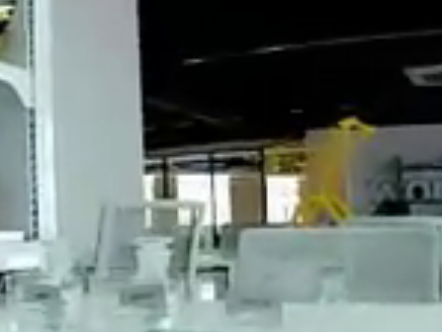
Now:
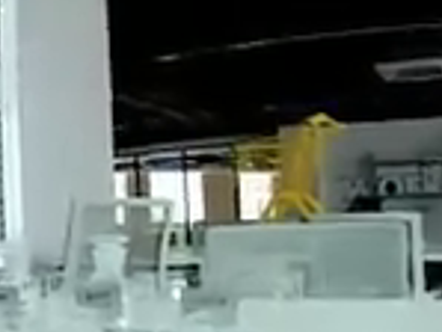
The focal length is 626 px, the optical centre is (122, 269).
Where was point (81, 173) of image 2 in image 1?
[113, 174]
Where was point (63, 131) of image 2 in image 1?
[96, 132]
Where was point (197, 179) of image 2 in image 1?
[224, 182]
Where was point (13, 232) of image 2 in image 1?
[47, 232]
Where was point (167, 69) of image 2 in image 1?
[195, 72]
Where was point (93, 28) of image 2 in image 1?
[124, 29]
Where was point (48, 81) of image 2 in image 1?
[79, 82]
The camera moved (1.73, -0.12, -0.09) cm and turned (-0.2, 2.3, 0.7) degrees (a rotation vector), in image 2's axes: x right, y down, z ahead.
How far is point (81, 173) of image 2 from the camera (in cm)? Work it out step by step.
In image 1: (113, 174)
Lens distortion: small
Without the rotation = (113, 174) rotated by (0.2, -2.3, -0.7) degrees = (87, 172)
Shift in x = 87 - 81 = 6 px, too small to triangulate
Depth by eye: about 371.7 cm
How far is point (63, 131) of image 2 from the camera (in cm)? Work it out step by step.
In image 1: (96, 132)
Lens distortion: small
Without the rotation = (96, 132) rotated by (0.2, -2.3, -0.7) degrees = (69, 130)
Shift in x = 69 - 63 = 6 px, too small to triangulate
Depth by eye: about 359.0 cm
